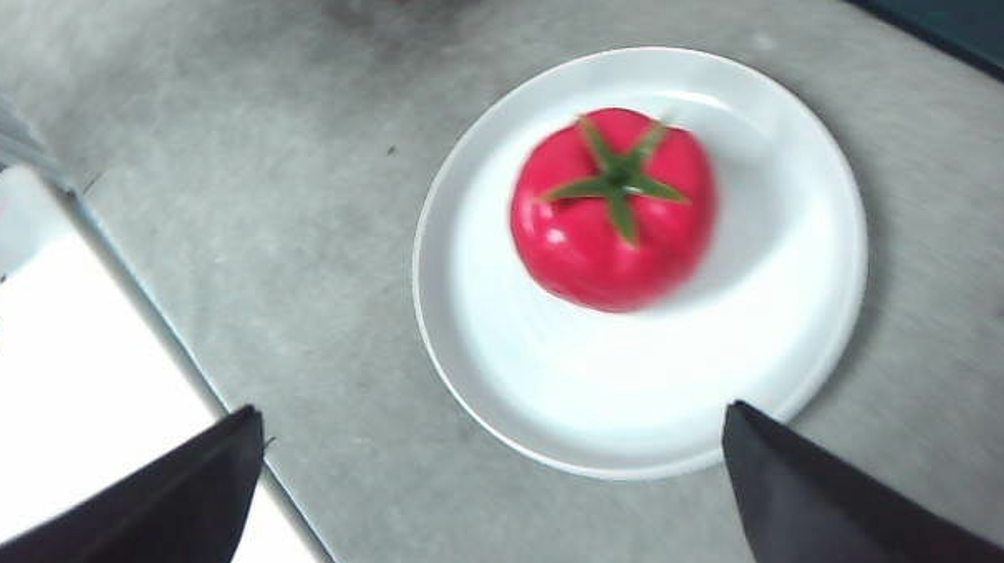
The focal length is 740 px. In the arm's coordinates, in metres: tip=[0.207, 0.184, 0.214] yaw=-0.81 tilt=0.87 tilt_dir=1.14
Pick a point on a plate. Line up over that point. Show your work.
Plate: pixel (646, 401)
Where the gripper would land: (690, 517)
Error right in the picture ≈ -0.012 m
Error up in the picture ≈ 0.043 m
Picture right, in the arm's axes = (cos(yaw), sin(yaw)) = (cos(-0.81), sin(-0.81)) = (0.689, -0.724)
Picture up, in the arm's axes = (-sin(yaw), cos(yaw)) = (0.724, 0.689)
Move = error right × picture right + error up × picture up = -0.012 × (0.689, -0.724) + 0.043 × (0.724, 0.689) = (0.023, 0.038) m
Goal = tip + move = (0.207, 0.184) + (0.023, 0.038) = (0.230, 0.222) m
Length of the move = √(0.023² + 0.038²) = 0.044 m
Lined up already (within 0.02 m)? 0.044 ≥ 0.02, so no
